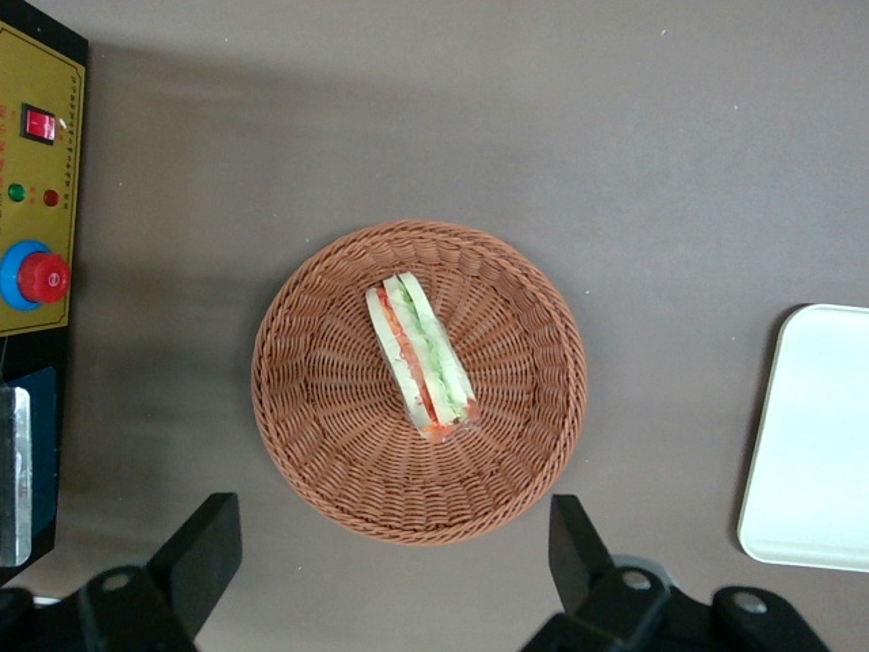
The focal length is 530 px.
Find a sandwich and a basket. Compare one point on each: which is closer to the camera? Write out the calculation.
Sandwich: pixel (417, 355), depth ~ 42.6 cm
Basket: pixel (314, 406), depth ~ 50.9 cm
Depths: 42.6 < 50.9
Closer to the camera: sandwich
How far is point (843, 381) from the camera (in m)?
0.503
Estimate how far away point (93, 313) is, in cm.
50.9
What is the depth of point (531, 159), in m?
0.477
